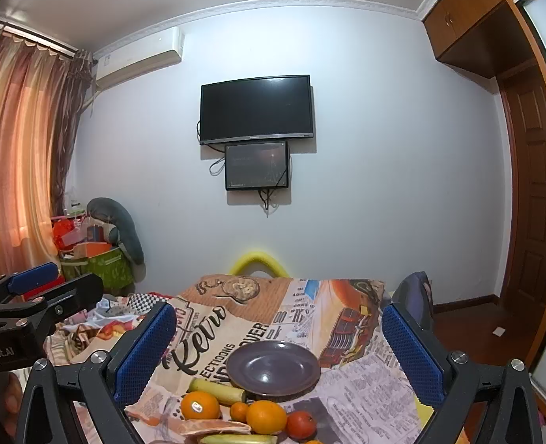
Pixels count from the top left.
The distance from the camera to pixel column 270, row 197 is 1551 mm.
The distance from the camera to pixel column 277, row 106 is 1413 mm.
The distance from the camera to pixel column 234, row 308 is 701 mm.
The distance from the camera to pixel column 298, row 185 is 1526 mm.
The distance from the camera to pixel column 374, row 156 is 1457 mm.
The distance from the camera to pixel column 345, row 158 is 1479 mm.
